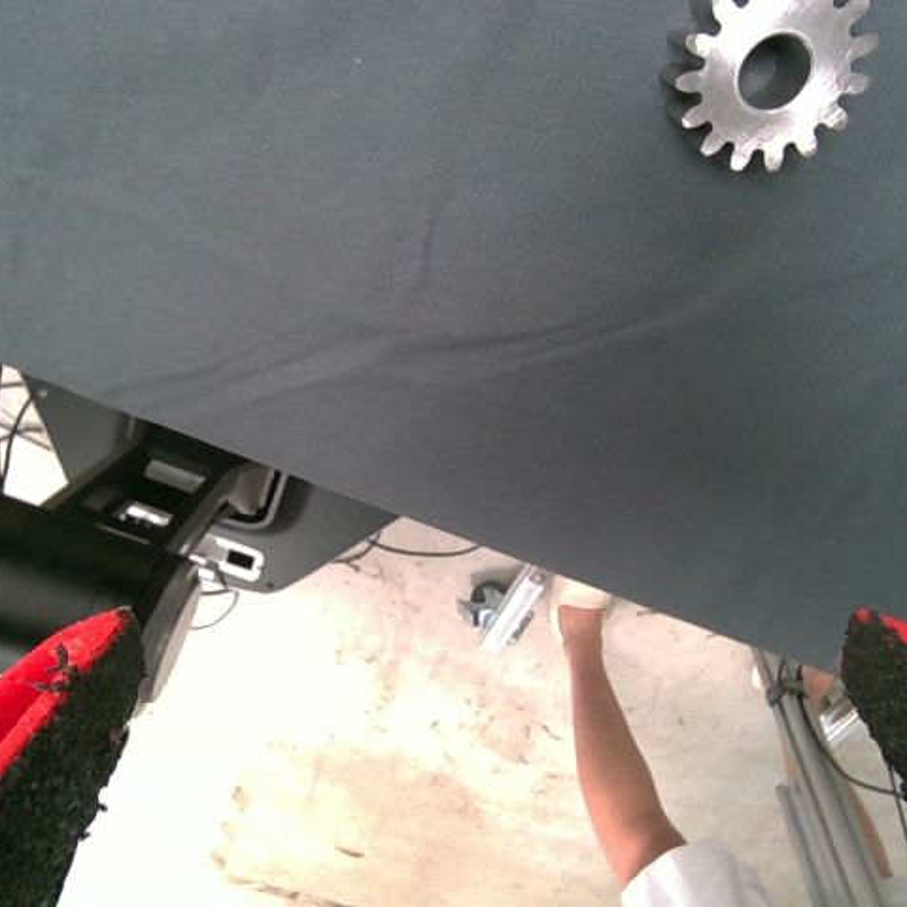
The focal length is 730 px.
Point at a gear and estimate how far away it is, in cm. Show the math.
Position in the image: (762, 123)
Endpoints: (673, 85), (868, 85)
Apparent span = 868 - 673 = 195 px
Physical span ~ 4.3 cm
Distance = focal length * physical span / apparent span = 730 * 4.3 / 195 = 16.1 cm
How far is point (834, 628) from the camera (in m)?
0.271
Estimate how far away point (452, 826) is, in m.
1.887
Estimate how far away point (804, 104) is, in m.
0.165
